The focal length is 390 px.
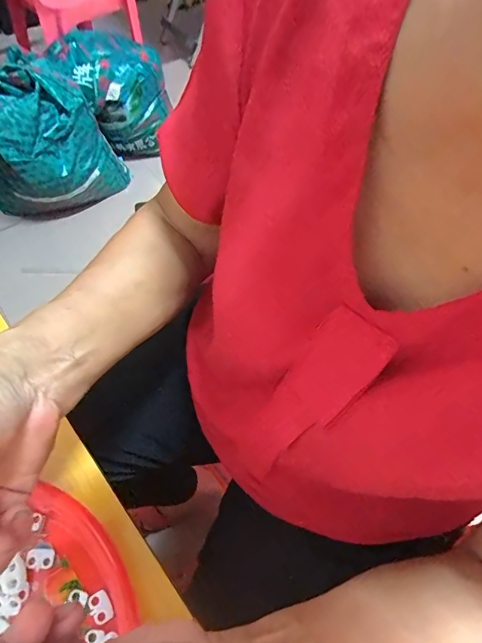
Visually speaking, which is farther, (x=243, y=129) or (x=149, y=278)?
(x=149, y=278)

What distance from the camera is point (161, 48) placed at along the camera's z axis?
165.7 cm

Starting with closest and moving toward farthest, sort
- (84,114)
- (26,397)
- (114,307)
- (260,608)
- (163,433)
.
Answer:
(26,397)
(114,307)
(260,608)
(163,433)
(84,114)

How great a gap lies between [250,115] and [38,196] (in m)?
1.005

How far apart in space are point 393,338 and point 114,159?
45.77 inches

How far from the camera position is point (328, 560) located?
317 millimetres

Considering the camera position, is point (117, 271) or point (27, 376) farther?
point (117, 271)

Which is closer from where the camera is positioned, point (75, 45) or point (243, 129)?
point (243, 129)

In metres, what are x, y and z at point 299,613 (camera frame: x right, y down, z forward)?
(0.031, 0.156, 0.194)

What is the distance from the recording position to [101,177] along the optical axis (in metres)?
1.120

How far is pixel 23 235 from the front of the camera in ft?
3.513

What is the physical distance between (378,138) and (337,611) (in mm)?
227

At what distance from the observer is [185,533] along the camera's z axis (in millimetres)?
689

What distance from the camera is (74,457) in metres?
0.291

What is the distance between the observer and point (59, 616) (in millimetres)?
151

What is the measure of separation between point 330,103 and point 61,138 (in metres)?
0.993

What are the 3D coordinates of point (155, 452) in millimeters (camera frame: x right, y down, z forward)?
(-93, 143, 407)

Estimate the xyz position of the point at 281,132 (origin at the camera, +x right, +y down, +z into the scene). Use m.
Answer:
(0.019, -0.091, 0.200)

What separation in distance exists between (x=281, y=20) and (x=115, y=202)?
43.91 inches

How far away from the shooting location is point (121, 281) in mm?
281

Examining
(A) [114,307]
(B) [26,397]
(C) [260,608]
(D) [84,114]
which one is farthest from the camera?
(D) [84,114]

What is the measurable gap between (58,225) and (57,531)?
1018 millimetres

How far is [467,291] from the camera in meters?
0.164
